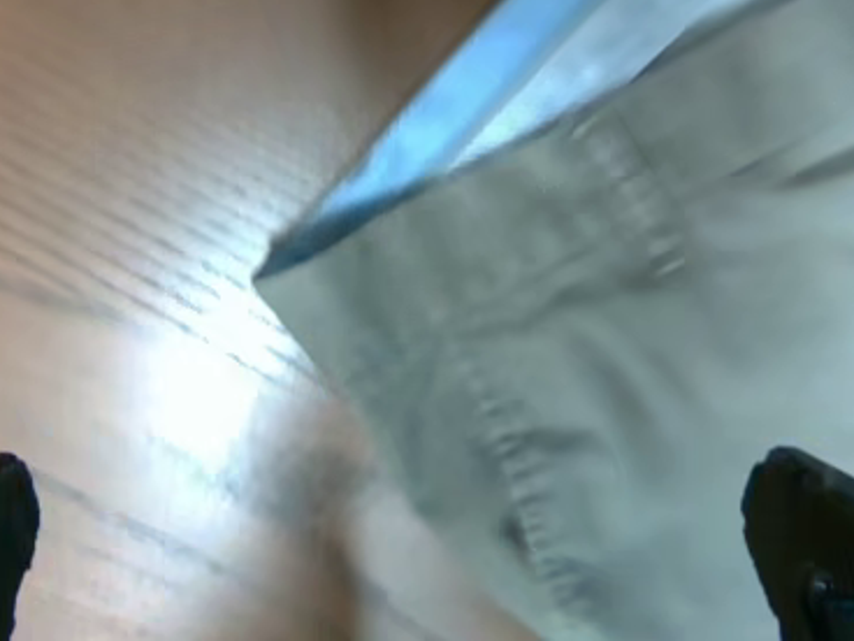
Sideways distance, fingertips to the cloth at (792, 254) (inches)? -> right 5 inches
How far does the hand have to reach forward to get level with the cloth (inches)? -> 5 inches
